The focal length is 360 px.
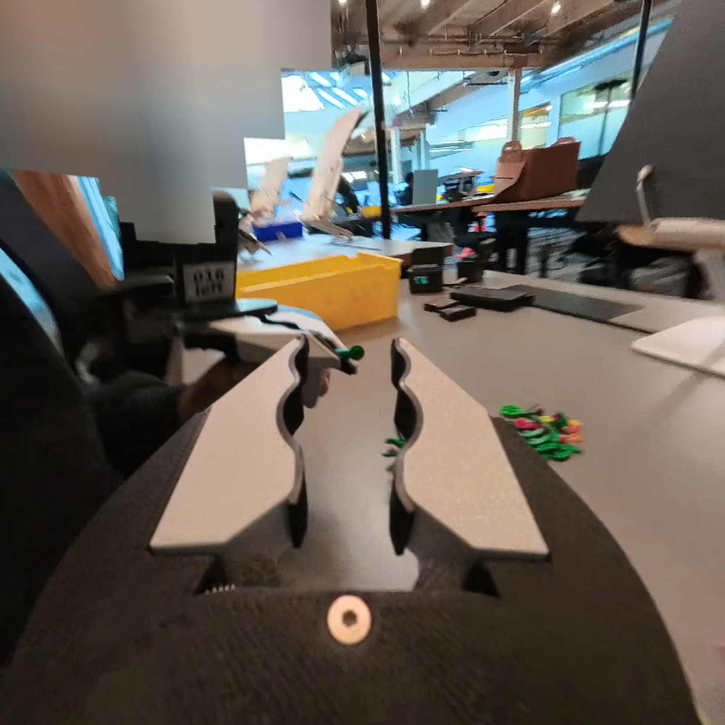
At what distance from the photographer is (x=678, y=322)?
51.5cm

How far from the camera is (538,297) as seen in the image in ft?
2.285

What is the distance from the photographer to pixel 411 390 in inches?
4.03

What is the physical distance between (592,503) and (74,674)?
28.6cm

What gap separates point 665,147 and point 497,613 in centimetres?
56.4

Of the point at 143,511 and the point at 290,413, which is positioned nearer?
the point at 143,511

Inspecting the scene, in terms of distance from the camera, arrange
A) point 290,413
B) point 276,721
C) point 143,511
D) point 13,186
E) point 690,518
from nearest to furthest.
point 276,721, point 143,511, point 290,413, point 690,518, point 13,186

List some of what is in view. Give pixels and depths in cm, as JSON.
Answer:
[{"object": "yellow bin", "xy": [331, 287], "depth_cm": 60.2}]

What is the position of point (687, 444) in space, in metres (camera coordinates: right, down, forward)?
(0.258, 0.067, 0.292)

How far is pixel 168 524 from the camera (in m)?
0.064

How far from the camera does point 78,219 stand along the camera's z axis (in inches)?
61.45

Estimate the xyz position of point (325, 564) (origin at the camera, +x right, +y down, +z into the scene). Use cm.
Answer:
(-2.4, 12.8, 22.2)

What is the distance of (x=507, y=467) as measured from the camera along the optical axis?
0.257 feet

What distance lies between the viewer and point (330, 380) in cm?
46.2

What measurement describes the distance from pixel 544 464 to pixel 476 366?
390 mm

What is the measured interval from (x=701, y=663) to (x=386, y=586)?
0.146 metres

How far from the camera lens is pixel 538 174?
218.2cm

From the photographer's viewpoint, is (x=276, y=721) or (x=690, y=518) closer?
(x=276, y=721)
